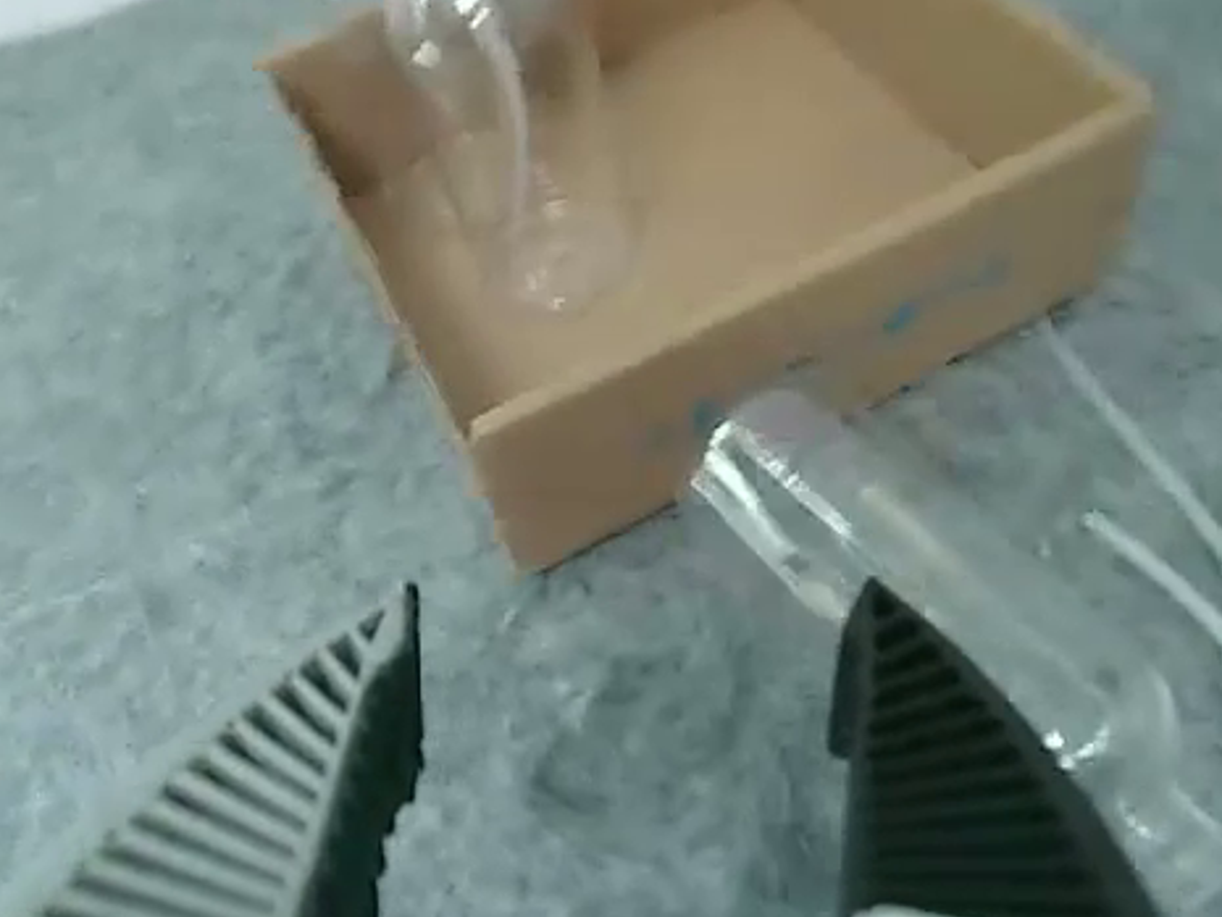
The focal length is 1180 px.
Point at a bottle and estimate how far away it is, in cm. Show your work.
Position in the image: (484, 24)
Opposite edges: (399, 62), (580, 18)
Size in the image = √((580 − 399)² + (62 − 18)²) = 186 px
Physical size ≈ 4.1 cm
Distance = focal length × physical size ÷ size in the image = 1180 × 4.1 ÷ 186 = 26.0 cm
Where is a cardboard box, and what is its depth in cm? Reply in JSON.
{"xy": [881, 164], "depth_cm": 32.0}
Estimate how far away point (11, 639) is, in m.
0.289
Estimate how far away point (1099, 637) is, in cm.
23.2
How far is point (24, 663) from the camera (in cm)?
28.4
